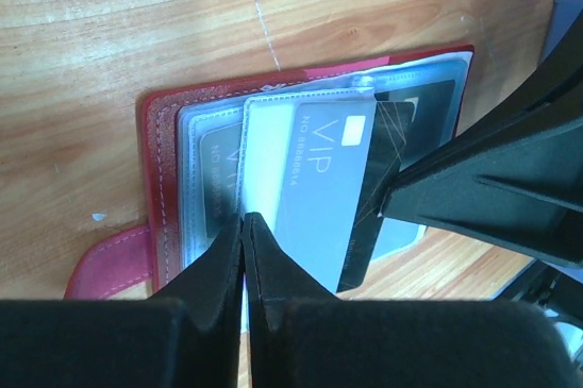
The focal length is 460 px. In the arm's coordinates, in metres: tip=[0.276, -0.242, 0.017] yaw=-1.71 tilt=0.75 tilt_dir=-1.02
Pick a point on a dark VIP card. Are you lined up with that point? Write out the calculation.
Dark VIP card: at (220, 141)
Where the gripper would land if lowered vertically: (223, 202)
Gap right in the image ~ -0.005 m
Gap up in the image ~ 0.027 m
Image right, in the arm's axes = (cos(yaw), sin(yaw)) = (cos(-1.71), sin(-1.71)) = (-0.139, -0.990)
Image up, in the arm's axes = (-sin(yaw), cos(yaw)) = (0.990, -0.139)
Move = gap right * image right + gap up * image up = -0.005 * (-0.139, -0.990) + 0.027 * (0.990, -0.139) = (0.027, 0.001) m
Goal = tip + move = (0.276, -0.242) + (0.027, 0.001) = (0.303, -0.241) m
Distance to move = sqrt(0.027**2 + 0.001**2) = 0.027 m
Lined up (within 0.02 m)? 0.027 >= 0.02, so no
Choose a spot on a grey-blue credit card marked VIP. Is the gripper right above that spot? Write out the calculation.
Grey-blue credit card marked VIP: at (333, 124)
Where the gripper would land if lowered vertically: (223, 202)
Gap right in the image ~ 0.039 m
Gap up in the image ~ 0.026 m
Image right, in the arm's axes = (cos(yaw), sin(yaw)) = (cos(-1.71), sin(-1.71)) = (-0.139, -0.990)
Image up, in the arm's axes = (-sin(yaw), cos(yaw)) = (0.990, -0.139)
Move = gap right * image right + gap up * image up = 0.039 * (-0.139, -0.990) + 0.026 * (0.990, -0.139) = (0.020, -0.042) m
Goal = tip + move = (0.276, -0.242) + (0.020, -0.042) = (0.296, -0.284) m
Distance to move = sqrt(0.020**2 + (-0.042)**2) = 0.047 m
Lined up (within 0.02 m)? 0.047 >= 0.02, so no
